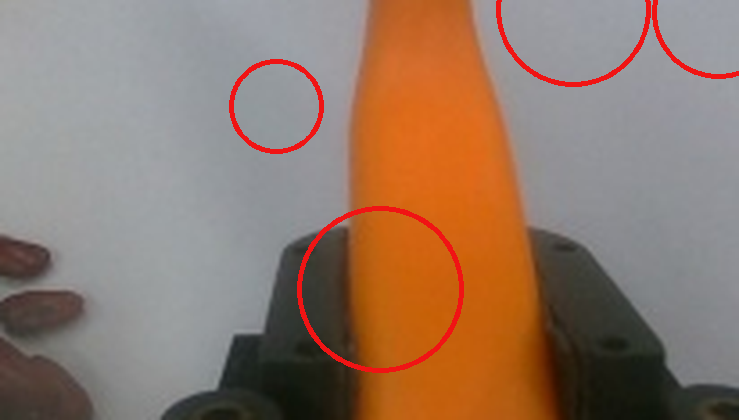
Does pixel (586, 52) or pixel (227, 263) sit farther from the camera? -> Pixel (586, 52)
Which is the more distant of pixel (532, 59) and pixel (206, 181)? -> Pixel (532, 59)
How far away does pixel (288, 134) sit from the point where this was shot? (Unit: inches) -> 7.5 inches
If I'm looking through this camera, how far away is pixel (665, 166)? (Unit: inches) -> 7.5 inches
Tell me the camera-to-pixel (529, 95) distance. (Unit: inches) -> 7.9 inches
